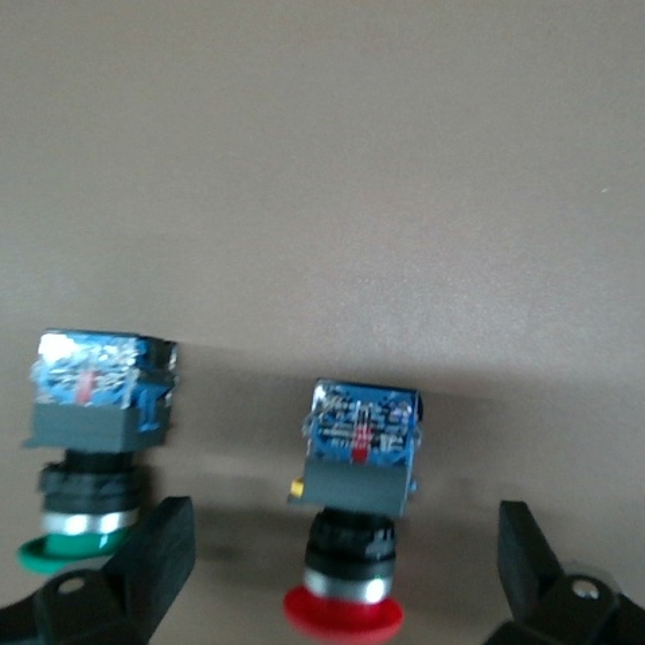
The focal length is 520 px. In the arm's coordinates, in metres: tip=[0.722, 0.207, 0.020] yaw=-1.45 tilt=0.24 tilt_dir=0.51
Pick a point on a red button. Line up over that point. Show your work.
Red button: at (352, 538)
Where the gripper would land: (350, 513)
Gap right in the image ≈ 0.000 m
Gap up in the image ≈ -0.006 m
Image right, in the arm's axes = (cos(yaw), sin(yaw)) = (cos(-1.45), sin(-1.45)) = (0.121, -0.993)
Image up, in the arm's axes = (-sin(yaw), cos(yaw)) = (0.993, 0.121)
Move = gap right × image right + gap up × image up = 0.000 × (0.121, -0.993) + (-0.006) × (0.993, 0.121) = (-0.006, -0.001) m
Target = tip + move = (0.722, 0.207) + (-0.006, -0.001) = (0.716, 0.206) m
Length of the move = √((-0.006)² + (-0.001)²) = 0.006 m
Lined up before the move (within 0.02 m)? 0.006 < 0.02, so yes
